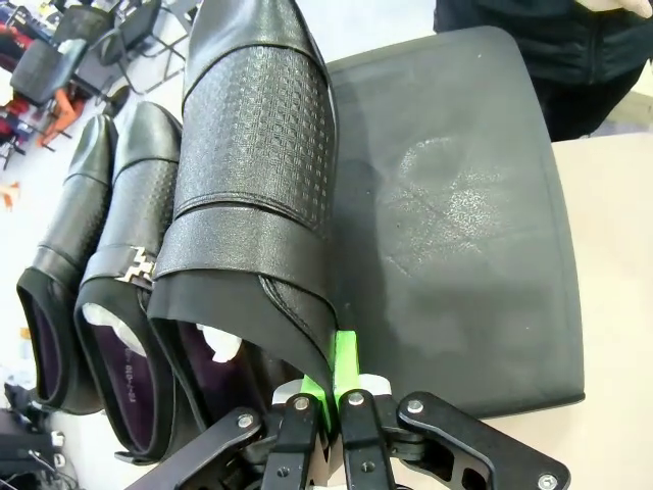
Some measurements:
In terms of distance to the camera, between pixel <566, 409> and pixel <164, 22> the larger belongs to pixel <164, 22>.
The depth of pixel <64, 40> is 66.5 in.
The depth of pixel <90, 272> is 7.6 in.
